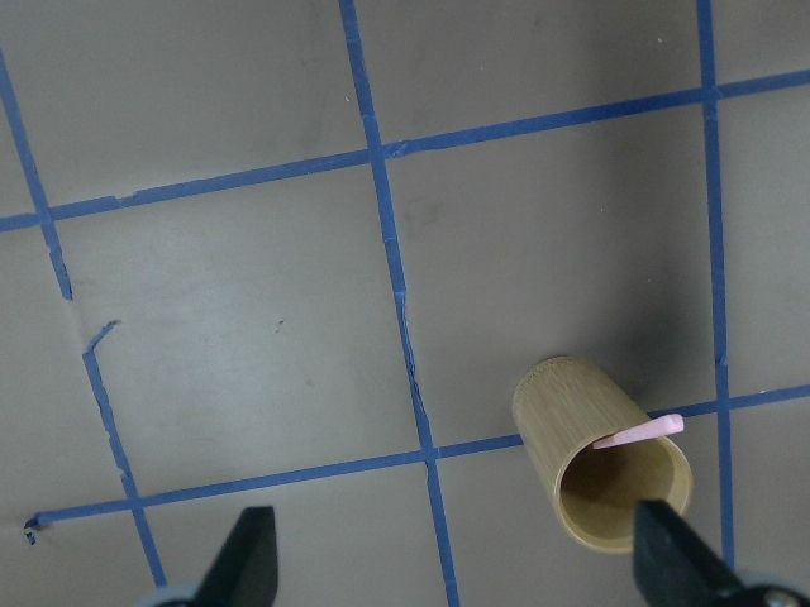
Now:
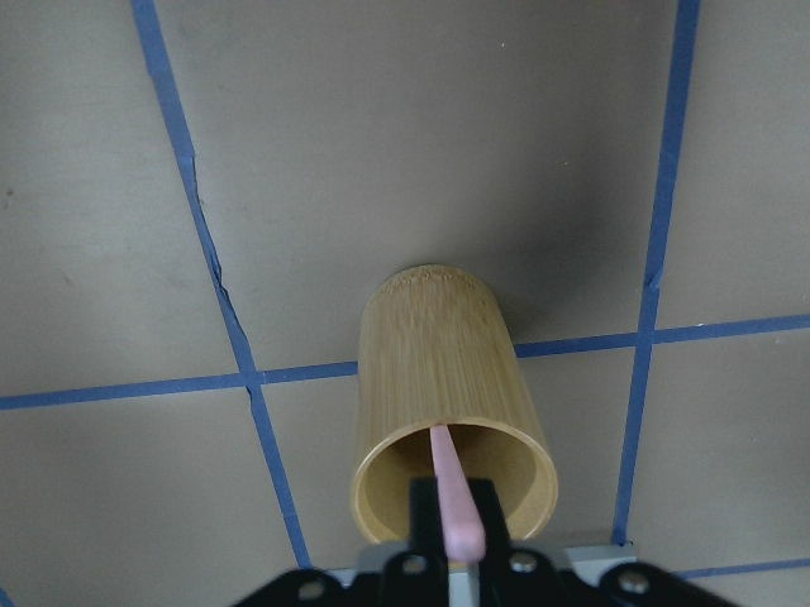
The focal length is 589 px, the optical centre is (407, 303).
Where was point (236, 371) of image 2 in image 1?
[418, 448]
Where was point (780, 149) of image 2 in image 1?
[792, 261]
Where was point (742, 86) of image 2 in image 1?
[757, 223]
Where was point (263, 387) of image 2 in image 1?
[437, 461]
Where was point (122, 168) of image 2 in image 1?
[357, 302]
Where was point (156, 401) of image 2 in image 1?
[355, 478]
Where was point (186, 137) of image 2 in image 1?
[401, 279]
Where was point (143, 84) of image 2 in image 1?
[378, 248]
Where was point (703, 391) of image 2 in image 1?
[775, 447]
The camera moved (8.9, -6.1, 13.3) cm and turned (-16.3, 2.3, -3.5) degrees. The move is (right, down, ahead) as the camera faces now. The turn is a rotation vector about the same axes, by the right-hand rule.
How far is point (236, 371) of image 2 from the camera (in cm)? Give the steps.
Match in image 1: (418, 448)
Lens distortion: small
Corrected for the turn = (418, 448) rotated by (16.3, -2.3, 3.5) degrees = (391, 277)
Shift in x = 391 - 236 = 155 px
Pixels from centre = 391 - 407 = -16 px
Depth = (focal length * move right - pixels from centre * move ahead) / shift = (589 * 8.9 - (-16) * 13.3) / 155 = (5242.1 - (-212.8)) / 155 = 5454.9 / 155 = 35.2 cm
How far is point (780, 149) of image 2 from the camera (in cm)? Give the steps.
Match in image 1: (792, 261)
Lens distortion: small
Corrected for the turn = (792, 261) rotated by (16.3, -2.3, 3.5) degrees = (787, 112)
Shift in y = 112 - 149 = -37 px
Pixels from centre = 112 - 303 = -191 px
Depth = (focal length * move down - pixels from centre * move ahead) / shift = (589 * (-6.1) - (-191) * 13.3) / (-37) = (-3592.9 - (-2540.3)) / (-37) = -1052.6 / (-37) = 28.4 cm
